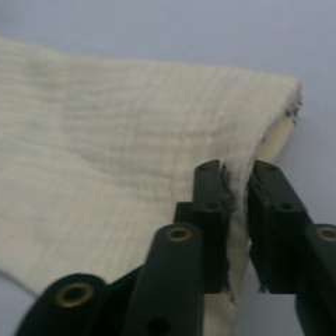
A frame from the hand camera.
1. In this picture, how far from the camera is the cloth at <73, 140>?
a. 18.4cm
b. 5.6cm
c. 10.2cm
a. 18.4cm
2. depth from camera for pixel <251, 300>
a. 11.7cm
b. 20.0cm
a. 11.7cm
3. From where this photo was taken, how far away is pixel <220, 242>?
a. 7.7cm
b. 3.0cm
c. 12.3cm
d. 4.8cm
a. 7.7cm
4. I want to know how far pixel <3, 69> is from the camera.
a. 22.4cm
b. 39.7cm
a. 22.4cm
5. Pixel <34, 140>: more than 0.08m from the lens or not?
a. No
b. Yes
b. Yes
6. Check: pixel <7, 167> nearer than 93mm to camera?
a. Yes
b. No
b. No
